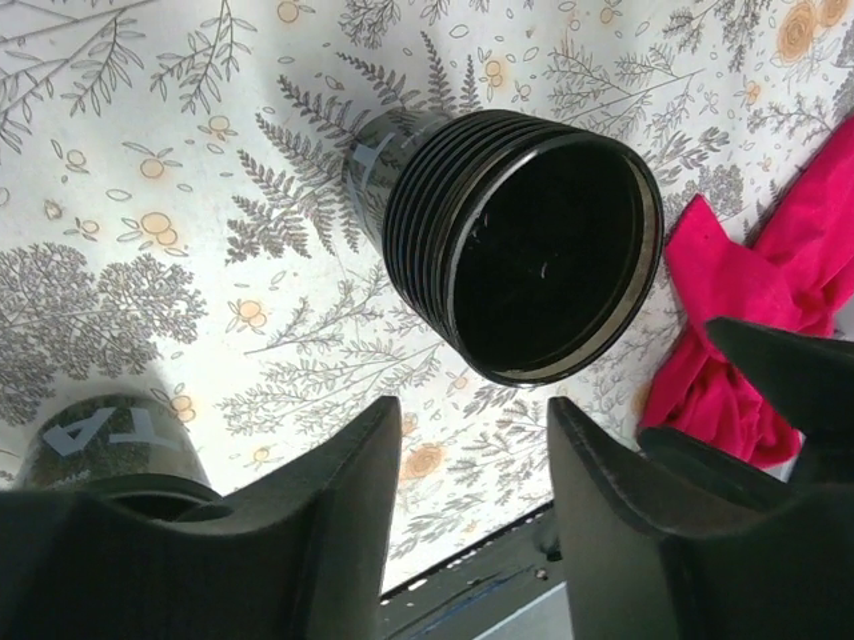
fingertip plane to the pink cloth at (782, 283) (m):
0.253
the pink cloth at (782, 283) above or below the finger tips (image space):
above
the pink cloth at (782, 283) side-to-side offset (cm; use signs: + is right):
25.1
